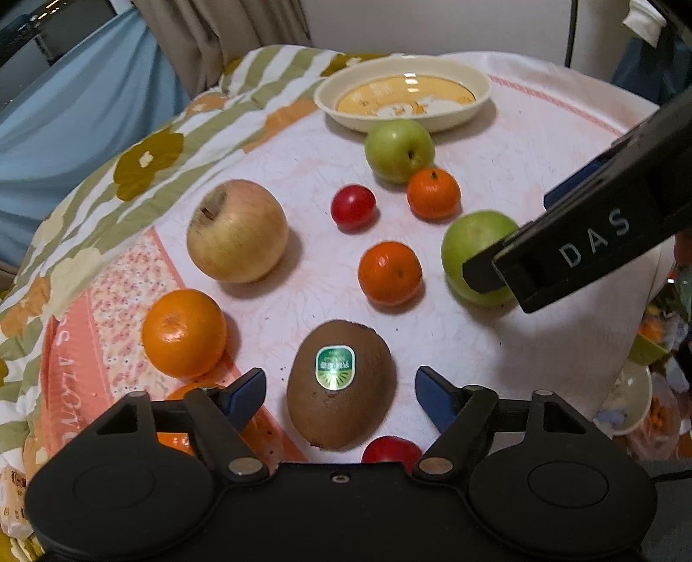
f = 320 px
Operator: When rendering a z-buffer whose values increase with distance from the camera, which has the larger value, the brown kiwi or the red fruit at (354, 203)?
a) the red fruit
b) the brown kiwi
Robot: a
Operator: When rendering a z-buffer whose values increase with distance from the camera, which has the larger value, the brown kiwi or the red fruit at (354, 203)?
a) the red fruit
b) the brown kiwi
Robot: a
